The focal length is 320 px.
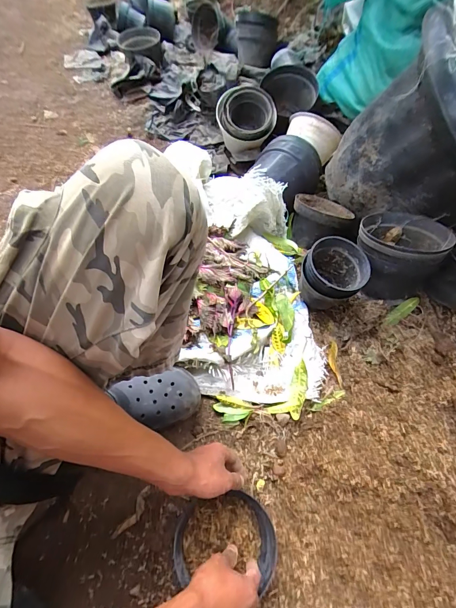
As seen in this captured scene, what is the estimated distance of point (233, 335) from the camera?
657mm

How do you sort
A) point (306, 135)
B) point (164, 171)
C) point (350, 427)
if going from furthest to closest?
point (306, 135), point (350, 427), point (164, 171)

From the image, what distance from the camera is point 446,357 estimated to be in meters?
0.705

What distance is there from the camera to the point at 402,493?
526mm

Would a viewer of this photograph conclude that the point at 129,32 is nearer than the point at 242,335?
No

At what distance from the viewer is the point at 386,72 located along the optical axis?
91.9cm

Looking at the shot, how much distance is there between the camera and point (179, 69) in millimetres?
1190

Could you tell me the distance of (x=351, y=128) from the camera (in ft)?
2.660

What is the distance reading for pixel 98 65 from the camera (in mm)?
1243

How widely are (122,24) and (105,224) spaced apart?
1527 mm

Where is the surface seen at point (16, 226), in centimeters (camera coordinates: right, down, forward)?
(-17.3, -6.3, 26.3)

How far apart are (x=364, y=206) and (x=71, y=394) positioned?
2.531 ft

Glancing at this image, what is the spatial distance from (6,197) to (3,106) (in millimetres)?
463

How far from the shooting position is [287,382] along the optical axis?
0.650 meters

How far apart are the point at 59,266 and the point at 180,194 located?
11.7cm

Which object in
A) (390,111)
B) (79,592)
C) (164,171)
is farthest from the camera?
(390,111)

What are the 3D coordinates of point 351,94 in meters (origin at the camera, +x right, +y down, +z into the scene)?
(0.413, -0.700, 1.076)

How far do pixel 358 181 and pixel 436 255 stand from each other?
0.866 ft

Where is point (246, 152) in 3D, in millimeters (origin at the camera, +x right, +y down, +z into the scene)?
(58, -473, 1003)

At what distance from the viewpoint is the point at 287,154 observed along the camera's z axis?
845mm

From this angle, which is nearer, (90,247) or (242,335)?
(90,247)

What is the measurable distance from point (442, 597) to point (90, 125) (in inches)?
55.77

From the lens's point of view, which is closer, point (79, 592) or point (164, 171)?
point (164, 171)
